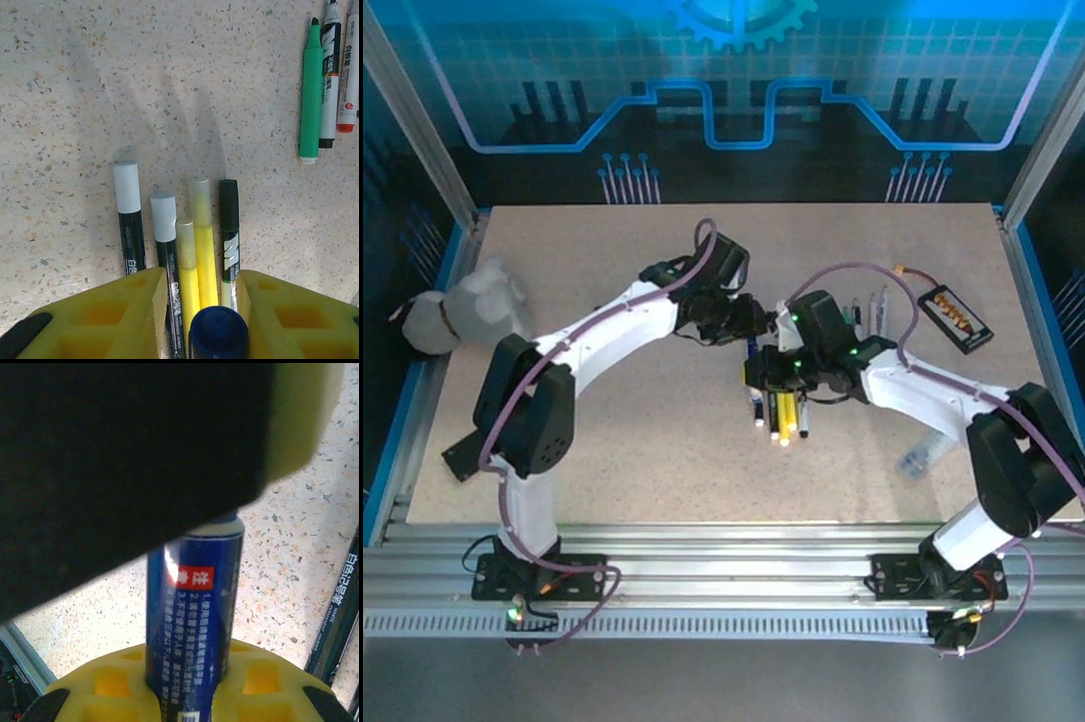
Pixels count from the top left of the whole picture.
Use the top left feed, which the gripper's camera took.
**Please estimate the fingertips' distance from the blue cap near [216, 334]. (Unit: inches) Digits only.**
0.7

